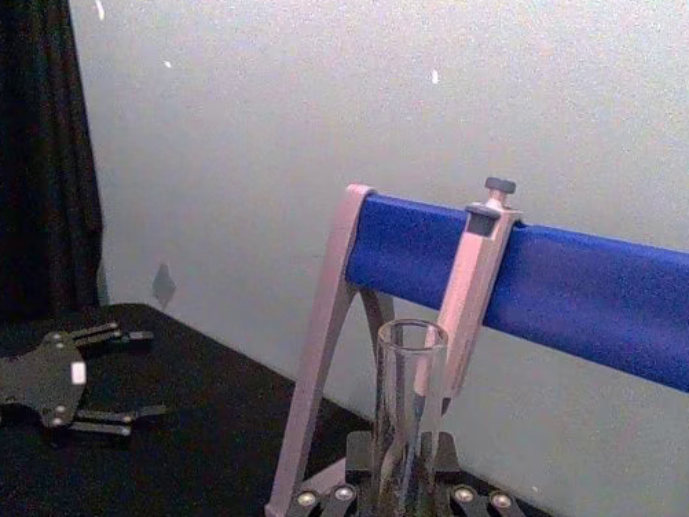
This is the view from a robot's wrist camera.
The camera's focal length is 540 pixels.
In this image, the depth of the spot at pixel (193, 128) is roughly 74 centimetres.
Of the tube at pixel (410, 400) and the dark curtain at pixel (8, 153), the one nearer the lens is the tube.
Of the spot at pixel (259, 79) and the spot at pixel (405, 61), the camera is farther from the spot at pixel (259, 79).
